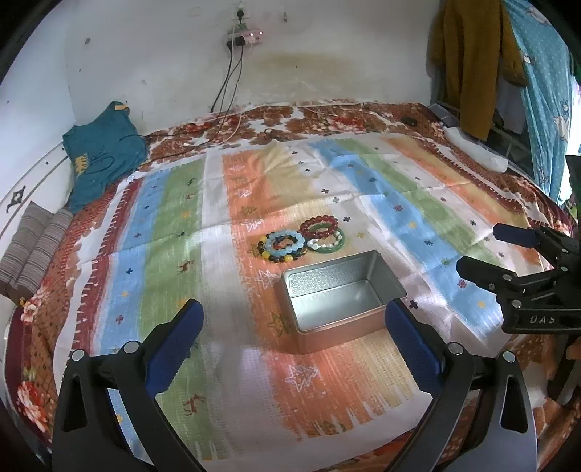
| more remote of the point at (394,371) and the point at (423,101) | the point at (423,101) |
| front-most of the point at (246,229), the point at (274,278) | the point at (274,278) |
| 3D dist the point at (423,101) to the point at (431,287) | 138.0 cm |
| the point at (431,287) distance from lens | 32.0 cm |
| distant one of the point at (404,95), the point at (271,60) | the point at (404,95) |
